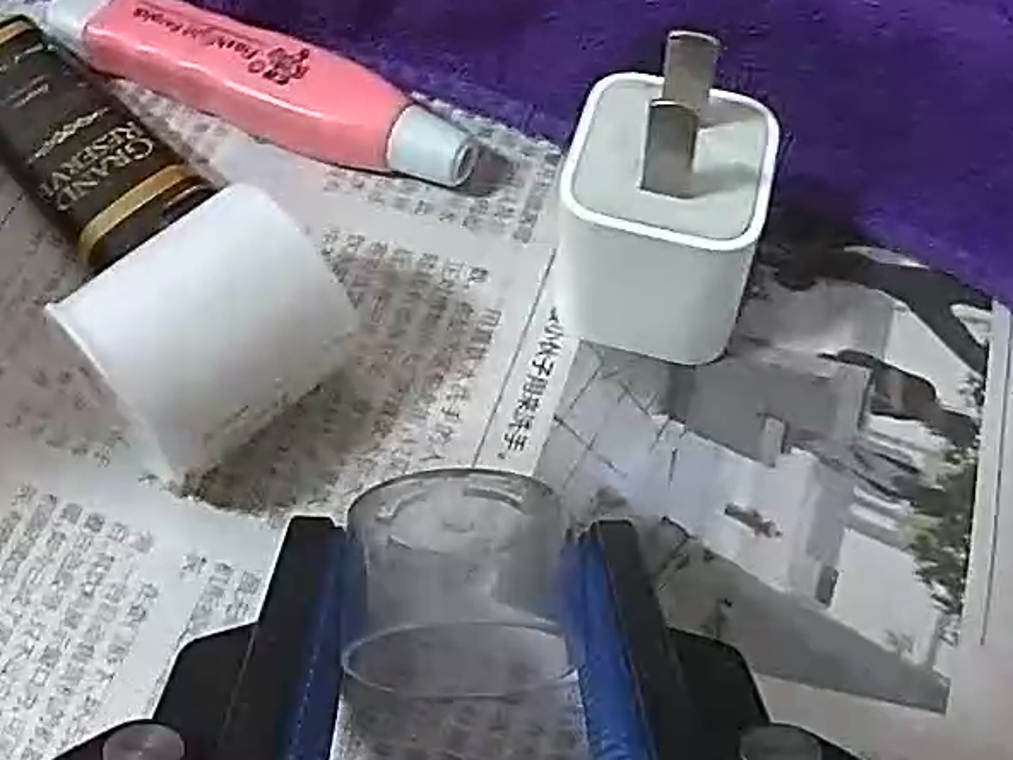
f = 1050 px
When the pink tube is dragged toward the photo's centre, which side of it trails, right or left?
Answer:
left
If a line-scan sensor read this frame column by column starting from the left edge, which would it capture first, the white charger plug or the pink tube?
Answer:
the pink tube
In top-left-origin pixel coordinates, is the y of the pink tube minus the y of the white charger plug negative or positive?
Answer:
negative
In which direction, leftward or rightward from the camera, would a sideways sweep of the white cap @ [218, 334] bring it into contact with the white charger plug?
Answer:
rightward
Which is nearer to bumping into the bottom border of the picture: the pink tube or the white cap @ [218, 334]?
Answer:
the white cap
